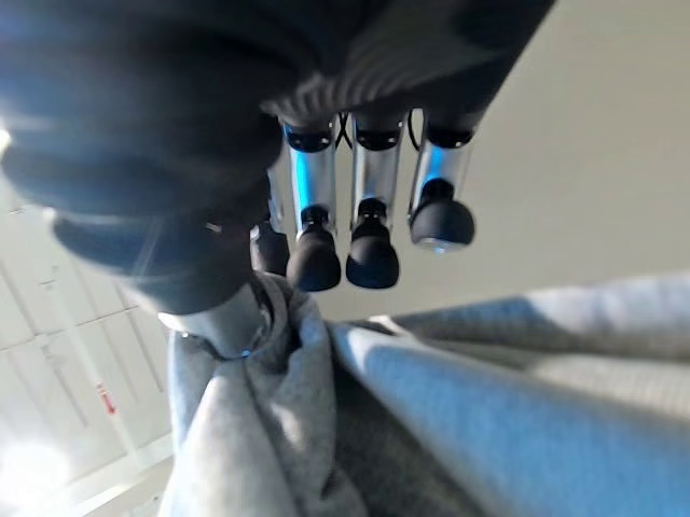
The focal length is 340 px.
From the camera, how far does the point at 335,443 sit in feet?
0.28

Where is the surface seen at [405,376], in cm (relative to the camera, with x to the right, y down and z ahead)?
(1.9, 2.5, 8.3)

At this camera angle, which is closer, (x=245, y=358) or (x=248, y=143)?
(x=248, y=143)

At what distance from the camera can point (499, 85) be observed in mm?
87

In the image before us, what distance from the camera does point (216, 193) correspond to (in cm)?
6.7

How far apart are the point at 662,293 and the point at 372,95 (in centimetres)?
10.3

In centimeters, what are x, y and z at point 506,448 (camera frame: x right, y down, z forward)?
(3.4, 3.3, 6.6)

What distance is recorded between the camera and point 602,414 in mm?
64

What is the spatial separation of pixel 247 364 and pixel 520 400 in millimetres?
71

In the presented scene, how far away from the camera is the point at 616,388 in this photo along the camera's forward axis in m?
0.07

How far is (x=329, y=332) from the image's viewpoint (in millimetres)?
108

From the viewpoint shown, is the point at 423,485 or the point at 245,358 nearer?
the point at 423,485

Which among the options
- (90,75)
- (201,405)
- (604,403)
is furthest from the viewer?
(201,405)

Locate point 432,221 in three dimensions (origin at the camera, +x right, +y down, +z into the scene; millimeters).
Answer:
(37, -19, 120)

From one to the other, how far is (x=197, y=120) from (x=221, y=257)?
36mm

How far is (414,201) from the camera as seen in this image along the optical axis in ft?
0.43

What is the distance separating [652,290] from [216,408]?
5.16 inches

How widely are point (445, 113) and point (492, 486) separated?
0.09m

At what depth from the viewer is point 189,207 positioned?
0.07 m

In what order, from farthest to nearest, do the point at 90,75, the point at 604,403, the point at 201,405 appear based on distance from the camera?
the point at 201,405
the point at 604,403
the point at 90,75

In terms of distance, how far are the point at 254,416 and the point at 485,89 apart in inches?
3.95

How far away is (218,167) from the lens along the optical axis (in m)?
0.06

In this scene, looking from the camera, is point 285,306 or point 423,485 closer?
point 423,485
